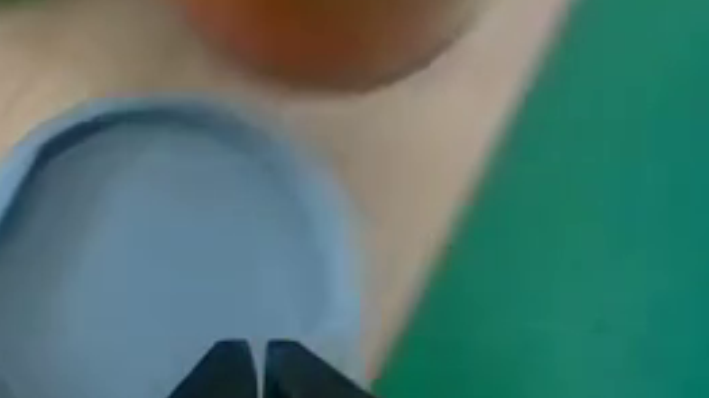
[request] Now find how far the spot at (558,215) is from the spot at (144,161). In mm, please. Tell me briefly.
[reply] Roughly 104mm in a straight line.
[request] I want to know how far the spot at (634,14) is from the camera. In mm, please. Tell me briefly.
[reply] Looks like 226mm.
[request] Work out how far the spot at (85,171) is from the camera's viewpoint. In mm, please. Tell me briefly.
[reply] I'd estimate 151mm.
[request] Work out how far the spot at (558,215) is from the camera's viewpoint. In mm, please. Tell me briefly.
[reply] Roughly 216mm from the viewpoint.
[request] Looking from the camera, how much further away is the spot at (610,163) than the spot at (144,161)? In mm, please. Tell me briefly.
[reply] Close to 65mm.
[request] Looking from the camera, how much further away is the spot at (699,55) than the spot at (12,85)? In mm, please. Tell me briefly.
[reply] Roughly 56mm farther from the camera.
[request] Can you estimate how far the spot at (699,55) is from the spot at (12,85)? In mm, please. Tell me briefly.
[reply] It's about 158mm.
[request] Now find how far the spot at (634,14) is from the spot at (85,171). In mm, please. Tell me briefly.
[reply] It comes to 140mm.
